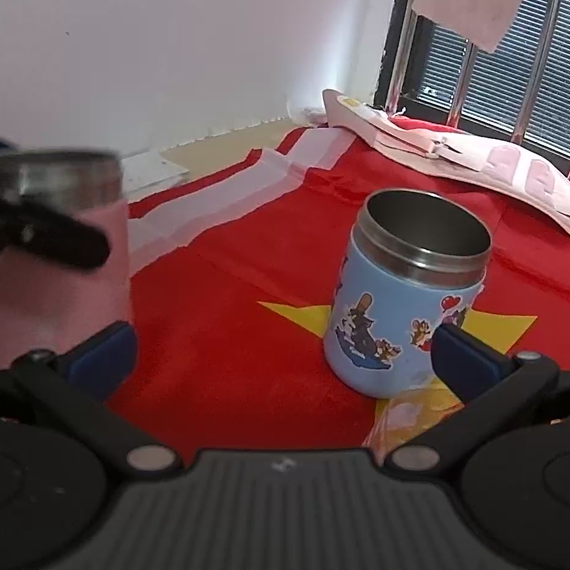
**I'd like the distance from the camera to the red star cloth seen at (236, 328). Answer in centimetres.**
31.2

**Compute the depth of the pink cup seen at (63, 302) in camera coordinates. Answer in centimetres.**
16.1

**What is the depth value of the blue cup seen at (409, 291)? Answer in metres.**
0.225

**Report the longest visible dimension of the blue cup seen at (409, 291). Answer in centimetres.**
13.2

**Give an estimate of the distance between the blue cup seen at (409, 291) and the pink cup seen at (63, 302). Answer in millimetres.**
164

